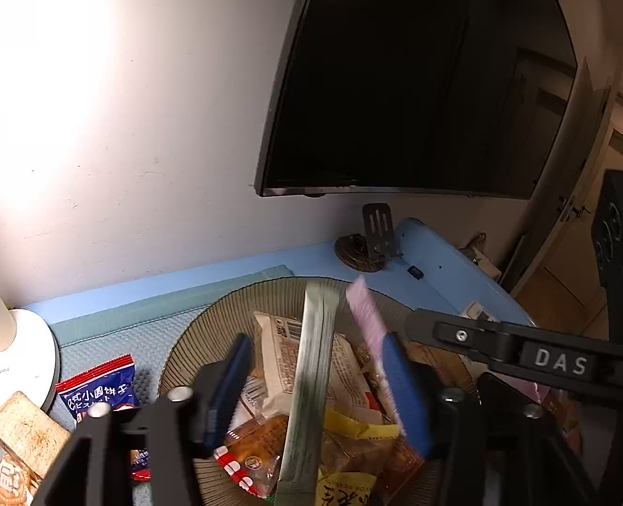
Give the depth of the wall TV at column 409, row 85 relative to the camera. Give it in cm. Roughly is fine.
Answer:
~24 centimeters
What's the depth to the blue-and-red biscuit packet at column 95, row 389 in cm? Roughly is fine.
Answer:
~17 centimeters
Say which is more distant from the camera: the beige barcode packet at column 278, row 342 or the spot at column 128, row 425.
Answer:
The beige barcode packet at column 278, row 342
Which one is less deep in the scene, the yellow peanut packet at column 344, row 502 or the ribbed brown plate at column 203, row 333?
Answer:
The yellow peanut packet
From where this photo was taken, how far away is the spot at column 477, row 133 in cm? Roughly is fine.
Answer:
~35 centimeters
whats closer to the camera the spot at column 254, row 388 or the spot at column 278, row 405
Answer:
The spot at column 278, row 405
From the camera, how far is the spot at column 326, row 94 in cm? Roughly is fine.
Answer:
~21 centimeters
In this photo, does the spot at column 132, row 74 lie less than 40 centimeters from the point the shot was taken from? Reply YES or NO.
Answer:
YES
